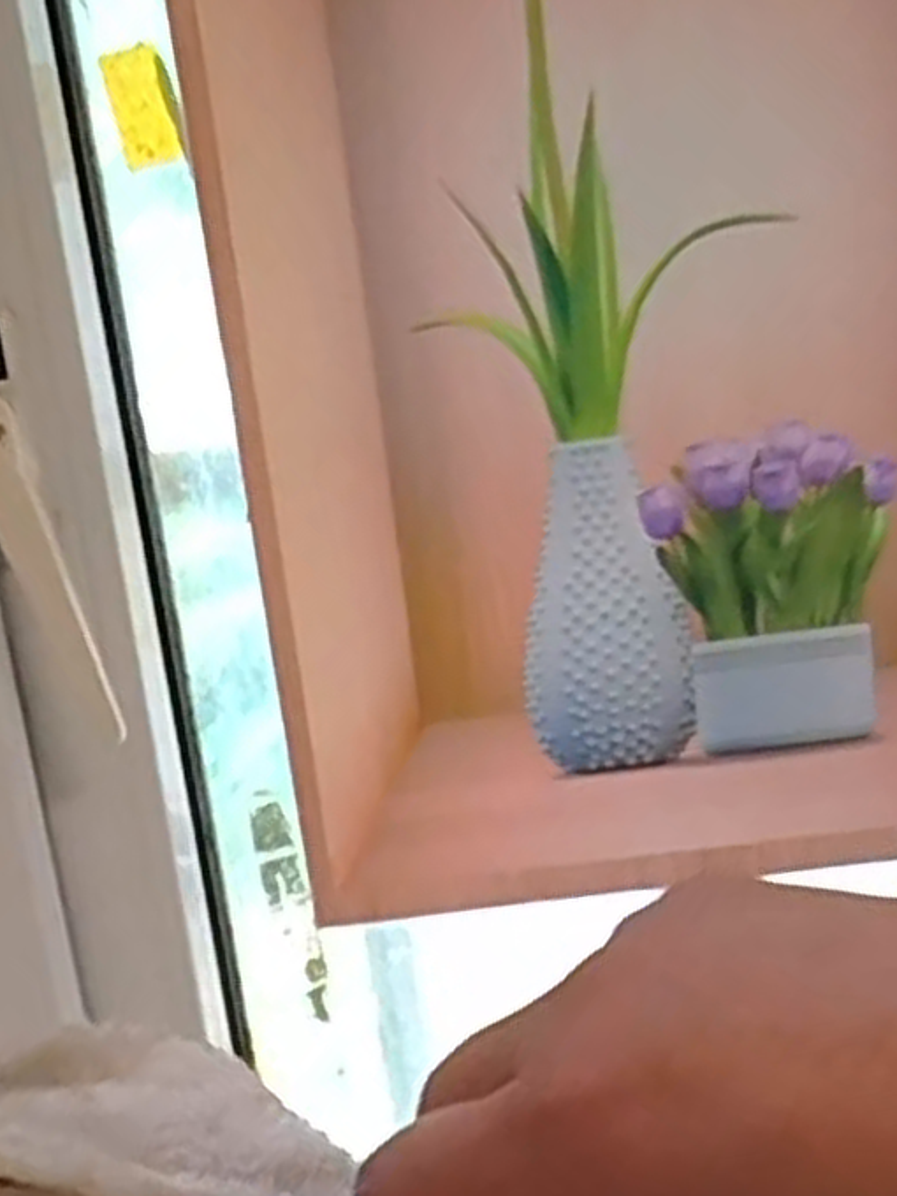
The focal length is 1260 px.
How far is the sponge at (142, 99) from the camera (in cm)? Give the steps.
Endpoints: (128, 47), (160, 165)
True size ≈ 4.2 cm
Size in pixels = √((160 - 128)² + (165 - 47)²) = 122 px
Distance = focal length · true size / size in pixels = 1260 · 4.2 / 122 = 43.4 cm
